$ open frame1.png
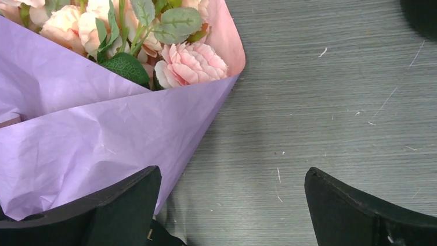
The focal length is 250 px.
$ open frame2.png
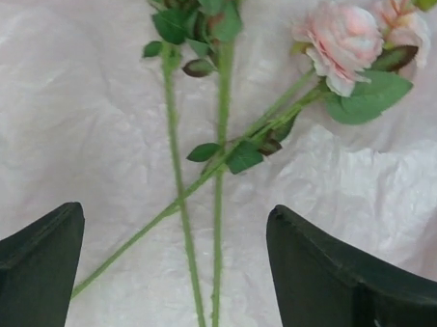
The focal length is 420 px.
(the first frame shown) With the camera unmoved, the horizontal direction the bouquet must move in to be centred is right.
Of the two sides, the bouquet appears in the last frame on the right.
